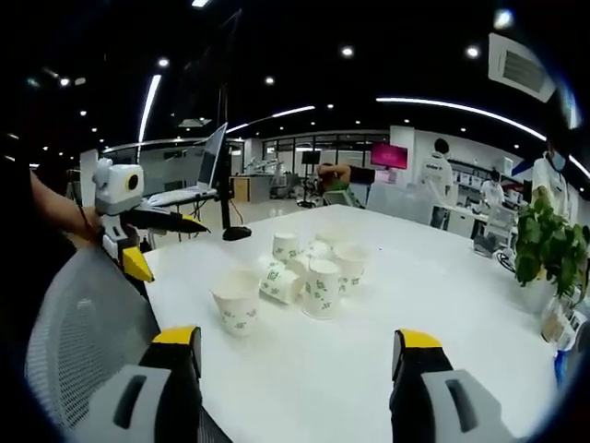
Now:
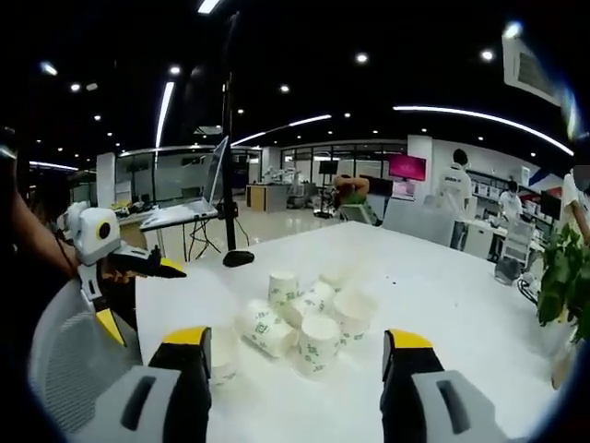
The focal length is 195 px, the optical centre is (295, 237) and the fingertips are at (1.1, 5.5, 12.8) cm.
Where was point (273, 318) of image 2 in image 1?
[282, 267]
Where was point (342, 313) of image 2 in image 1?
[341, 258]
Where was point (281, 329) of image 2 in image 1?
[290, 275]
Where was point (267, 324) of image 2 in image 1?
[278, 271]
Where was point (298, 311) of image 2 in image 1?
[301, 263]
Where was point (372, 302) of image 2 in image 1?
[365, 251]
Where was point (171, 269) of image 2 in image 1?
[193, 223]
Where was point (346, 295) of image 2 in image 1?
[342, 247]
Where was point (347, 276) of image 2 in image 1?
[340, 239]
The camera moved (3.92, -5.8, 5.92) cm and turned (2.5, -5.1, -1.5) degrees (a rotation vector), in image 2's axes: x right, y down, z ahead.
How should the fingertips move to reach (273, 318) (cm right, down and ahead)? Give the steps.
Same point in image 1: (282, 267)
Lens distortion: too large to triangulate
Estimated depth ≈ 27.8 cm
Right of the camera ≈ -3.4 cm
Down from the camera ≈ 12.5 cm
From the fingertips = (right, down, depth) − fingertips = (-3.4, 12.5, 27.8) − (1.1, 5.5, 12.8) = (-4.5, 7.0, 15.0) cm
Between the fingers? no
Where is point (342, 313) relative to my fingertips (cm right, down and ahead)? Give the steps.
Same point in image 1: (341, 258)
Lens distortion: too large to triangulate
Estimated depth ≈ 26.3 cm
Right of the camera ≈ 6.8 cm
Down from the camera ≈ 11.1 cm
From the fingertips = (right, down, depth) − fingertips = (6.8, 11.1, 26.3) − (1.1, 5.5, 12.8) = (5.7, 5.6, 13.5) cm
Between the fingers? no
